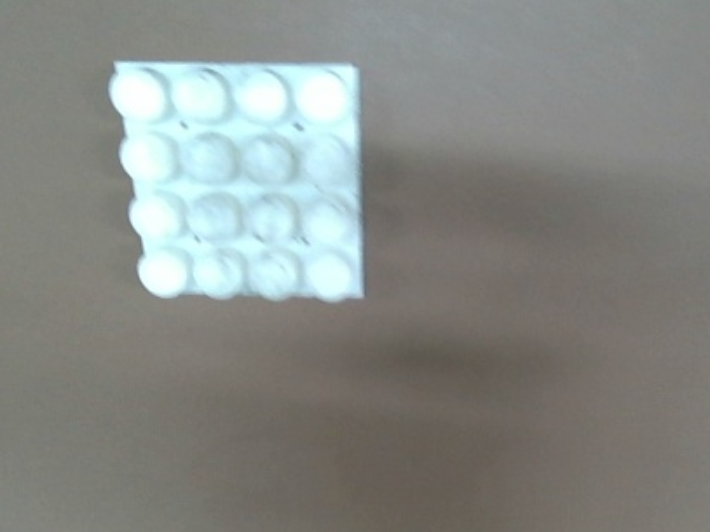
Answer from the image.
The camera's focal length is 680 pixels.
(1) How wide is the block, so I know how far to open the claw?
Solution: about 12.6 centimeters
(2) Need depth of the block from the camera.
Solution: about 36.5 centimeters
